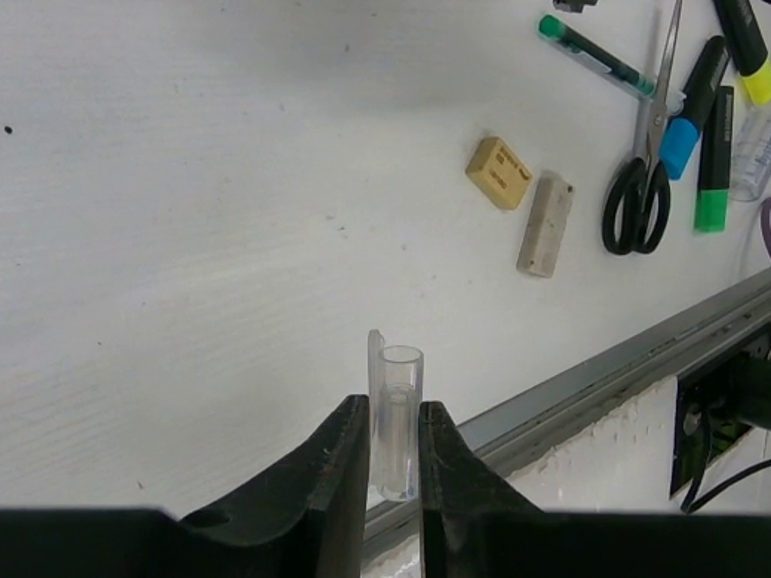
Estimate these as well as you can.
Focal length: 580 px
Q: How long do you think the white eraser near column 553, row 194 is?
(a) 1.2 cm (b) 2.5 cm (c) 11.9 cm (d) 5.5 cm
A: d
Q: How far does the blue-capped bottle near column 764, row 135 lie from the point of view of this shot?
(a) 29.3 cm (b) 43.8 cm (c) 19.6 cm
A: b
Q: Compute the depth of the green pen near column 583, row 49 in camera coordinates.
(a) 64.3 cm (b) 15.0 cm (c) 133.0 cm (d) 31.1 cm
A: d
